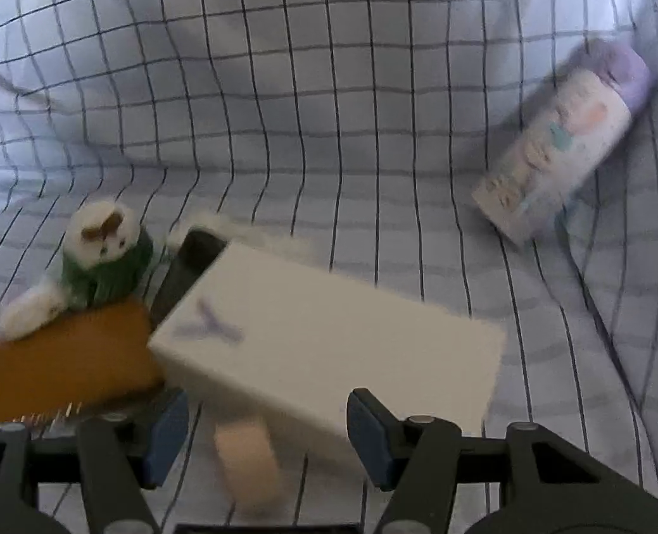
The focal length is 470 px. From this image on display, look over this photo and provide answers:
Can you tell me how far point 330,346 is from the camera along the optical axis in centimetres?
24.2

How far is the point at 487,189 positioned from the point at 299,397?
0.226 meters

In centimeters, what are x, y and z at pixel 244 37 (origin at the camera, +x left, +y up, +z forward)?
(6.7, 19.5, 36.3)

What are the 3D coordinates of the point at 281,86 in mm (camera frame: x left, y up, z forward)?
(38, 157, 389)

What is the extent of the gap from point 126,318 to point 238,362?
0.363 ft

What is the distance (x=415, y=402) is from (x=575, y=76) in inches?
11.02

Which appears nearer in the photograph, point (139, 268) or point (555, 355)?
point (555, 355)

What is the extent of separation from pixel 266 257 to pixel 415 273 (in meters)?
0.123

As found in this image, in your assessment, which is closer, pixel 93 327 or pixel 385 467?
pixel 385 467

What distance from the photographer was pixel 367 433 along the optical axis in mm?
102

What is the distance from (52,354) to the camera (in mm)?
273

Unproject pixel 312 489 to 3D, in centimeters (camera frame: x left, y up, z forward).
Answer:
(0.6, -11.8, 23.3)

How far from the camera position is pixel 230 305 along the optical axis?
0.261 meters

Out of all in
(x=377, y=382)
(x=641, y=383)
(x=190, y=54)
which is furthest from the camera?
(x=190, y=54)

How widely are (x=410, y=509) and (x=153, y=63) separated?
1.361 feet

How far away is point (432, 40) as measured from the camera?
1.155 ft

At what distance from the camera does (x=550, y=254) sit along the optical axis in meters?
0.360

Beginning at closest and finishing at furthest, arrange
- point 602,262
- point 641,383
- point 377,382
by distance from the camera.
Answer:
point 377,382 < point 641,383 < point 602,262

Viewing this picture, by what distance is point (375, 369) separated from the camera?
0.231 meters

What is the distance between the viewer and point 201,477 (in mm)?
239

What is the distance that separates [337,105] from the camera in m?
0.398

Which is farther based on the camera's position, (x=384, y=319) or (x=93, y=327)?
(x=93, y=327)

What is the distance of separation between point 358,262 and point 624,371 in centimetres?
21.2
